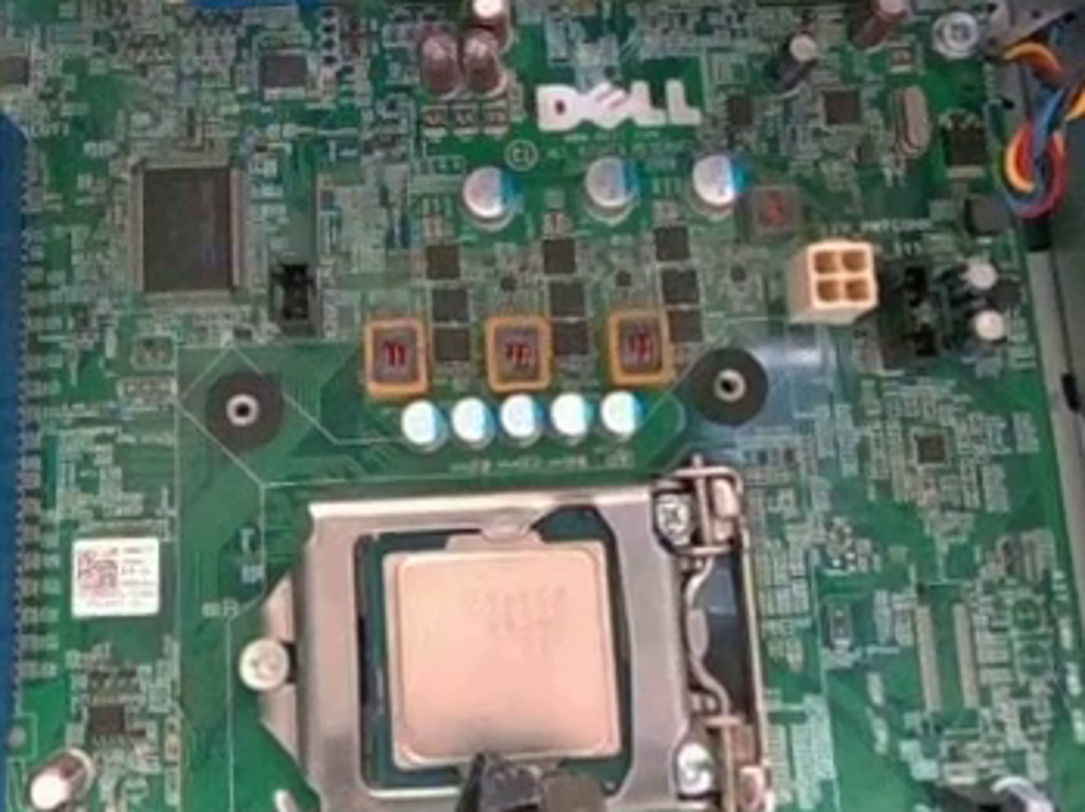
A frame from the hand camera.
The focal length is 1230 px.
Is the 0.6 inches finger gap wide enough to fit the cpu? (Y/N) Answer: N
With respect to the image's vertical axis, is the green motherboard near <387, 210> displaced down or up from the cpu? Answer: up
